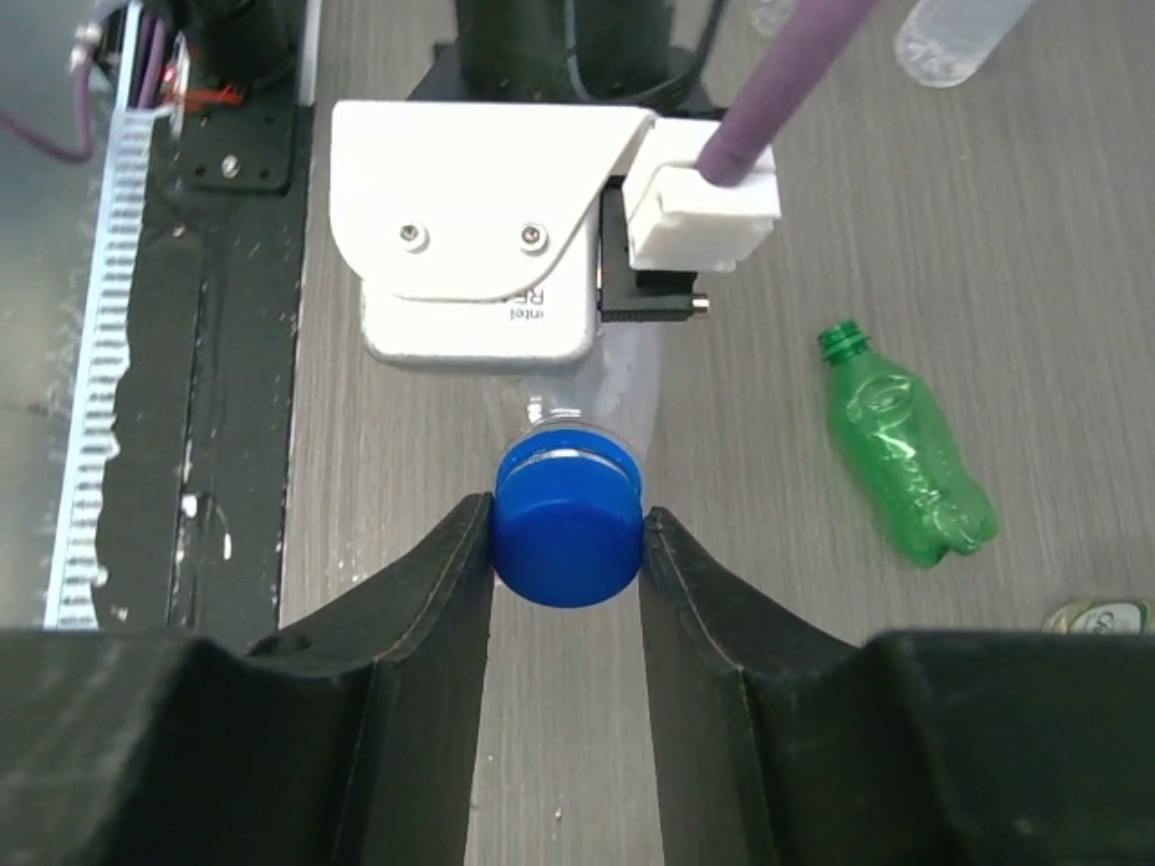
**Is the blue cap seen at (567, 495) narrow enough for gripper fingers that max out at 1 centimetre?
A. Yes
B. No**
B. No

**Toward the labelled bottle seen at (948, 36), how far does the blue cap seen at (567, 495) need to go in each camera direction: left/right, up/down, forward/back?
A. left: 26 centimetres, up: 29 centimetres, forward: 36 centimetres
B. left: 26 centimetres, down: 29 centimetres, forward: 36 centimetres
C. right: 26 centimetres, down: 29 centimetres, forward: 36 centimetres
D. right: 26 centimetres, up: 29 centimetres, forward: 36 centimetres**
D. right: 26 centimetres, up: 29 centimetres, forward: 36 centimetres

